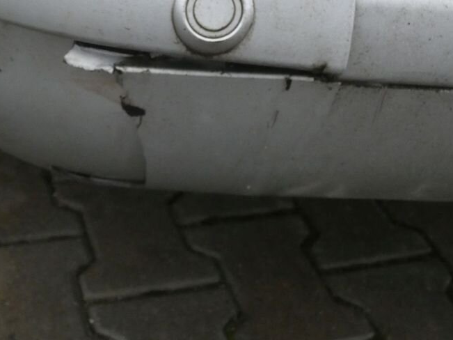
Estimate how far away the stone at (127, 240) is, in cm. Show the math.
Opposite edges: (54, 182), (219, 280)
True size ≈ 24.0 cm
Apparent size = √((219 − 54)² + (280 − 182)²) = 192 px
Focal length ≈ 740 px
Depth = focal length × true size ÷ apparent size = 740 × 24.0 ÷ 192 = 92.5 cm
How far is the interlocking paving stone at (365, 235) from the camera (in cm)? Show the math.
Opposite edges: (312, 256), (425, 240)
True size ≈ 15.5 cm
Apparent size = √((425 − 312)² + (256 − 240)²) = 114 px
Depth = focal length × true size ÷ apparent size = 740 × 15.5 ÷ 114 = 100.6 cm
